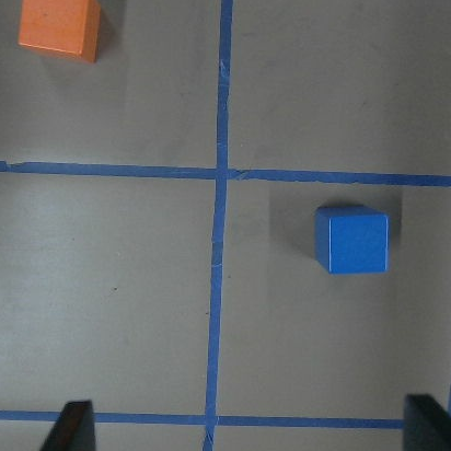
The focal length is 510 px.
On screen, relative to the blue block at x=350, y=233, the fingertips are lower.
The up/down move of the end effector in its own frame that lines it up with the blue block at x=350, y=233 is 23 mm up.
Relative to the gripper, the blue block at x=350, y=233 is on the right.
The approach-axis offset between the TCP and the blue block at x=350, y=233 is 257 mm.
